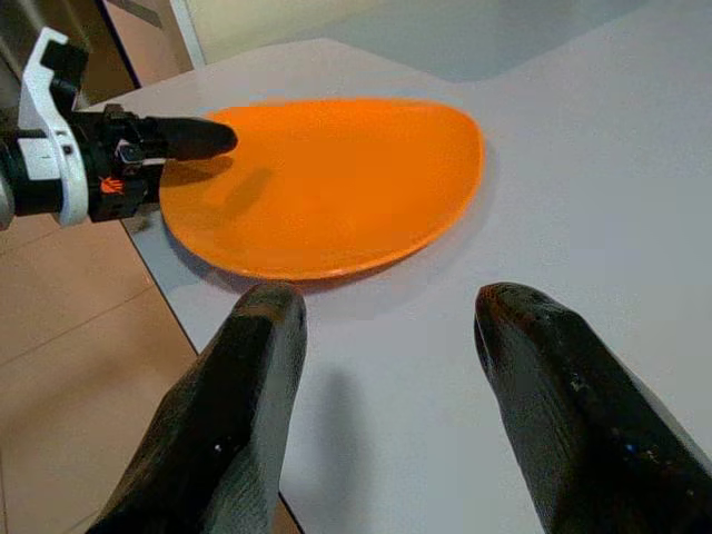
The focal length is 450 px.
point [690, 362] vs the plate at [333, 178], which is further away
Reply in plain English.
My answer is the plate at [333, 178].
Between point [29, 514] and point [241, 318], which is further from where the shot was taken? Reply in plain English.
I'd go with point [29, 514].
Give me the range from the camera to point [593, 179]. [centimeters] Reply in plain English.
27.7cm or so.
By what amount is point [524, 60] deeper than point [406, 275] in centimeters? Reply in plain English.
Point [524, 60] is farther by 18.4cm.
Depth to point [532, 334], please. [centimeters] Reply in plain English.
Roughly 7.3cm from the viewpoint.
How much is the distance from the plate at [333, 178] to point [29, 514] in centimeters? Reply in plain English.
Around 94.5cm.
